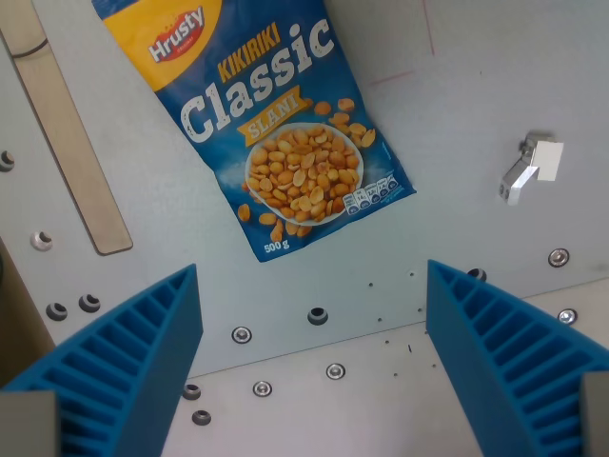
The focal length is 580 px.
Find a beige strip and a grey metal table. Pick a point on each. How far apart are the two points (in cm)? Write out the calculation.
Beige strip: at (66, 143), depth ≈ 44.8 cm
Grey metal table: at (456, 190), depth ≈ 46.9 cm
Difference in the image plane ≈ 30.8 cm
Depth difference = 46.9 - 44.8 = 2.1 cm
Straight-line distance = √(difference in the image plane² + depth difference²) = √(30.8² + 2.1²) = 30.9 cm
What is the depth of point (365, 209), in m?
0.443
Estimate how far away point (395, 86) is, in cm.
43.4
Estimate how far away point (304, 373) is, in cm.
53.5
